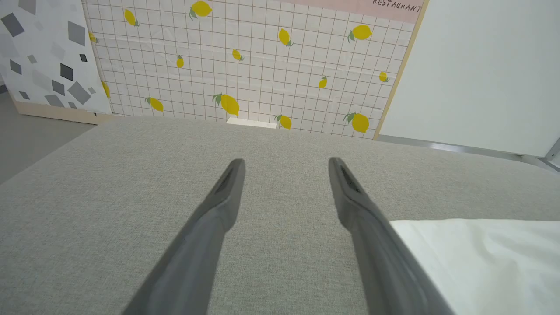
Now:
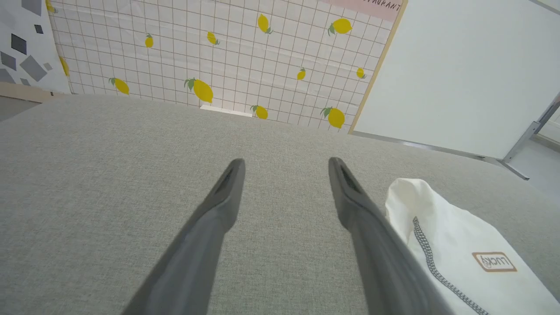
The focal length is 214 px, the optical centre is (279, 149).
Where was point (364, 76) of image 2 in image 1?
[387, 79]
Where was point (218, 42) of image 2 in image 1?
[242, 58]
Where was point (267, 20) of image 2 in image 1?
[288, 33]
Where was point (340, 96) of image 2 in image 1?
[363, 101]
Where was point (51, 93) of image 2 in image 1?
[95, 114]
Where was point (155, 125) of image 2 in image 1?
[196, 142]
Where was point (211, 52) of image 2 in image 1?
[236, 68]
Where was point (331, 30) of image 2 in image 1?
[351, 38]
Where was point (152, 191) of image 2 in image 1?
[200, 203]
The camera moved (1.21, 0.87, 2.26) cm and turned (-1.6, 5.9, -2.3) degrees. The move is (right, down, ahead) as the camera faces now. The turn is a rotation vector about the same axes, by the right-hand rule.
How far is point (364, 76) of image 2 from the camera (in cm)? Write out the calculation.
In image 1: (387, 79)
Lens distortion: small
With the camera's turn undone = (387, 79) rotated by (1.6, -5.9, 2.3) degrees = (364, 79)
Shift in y = 79 - 76 = 3 px, too small to triangulate
Depth ≈ 88.0 cm
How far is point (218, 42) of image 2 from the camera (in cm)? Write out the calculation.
In image 1: (242, 58)
Lens distortion: small
With the camera's turn undone = (242, 58) rotated by (1.6, -5.9, 2.3) degrees = (222, 47)
Shift in y = 47 - 42 = 5 px, too small to triangulate
Depth ≈ 80.5 cm
